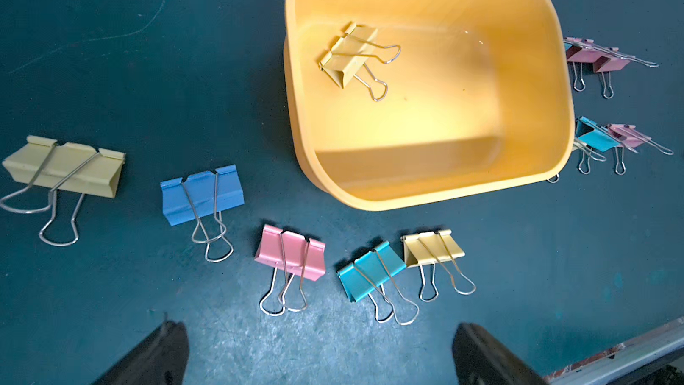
If objects were handed over in order from the top of the image to the bottom, which of the blue clip at (199, 183) or the pink binder clip at (292, 254) would be handed over last? Answer in JSON. Answer: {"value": "the pink binder clip"}
Which direction, right or left, would you tug the blue clip at (199, 183) to get it nearer the middle of the image? Answer in JSON. Answer: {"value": "right"}
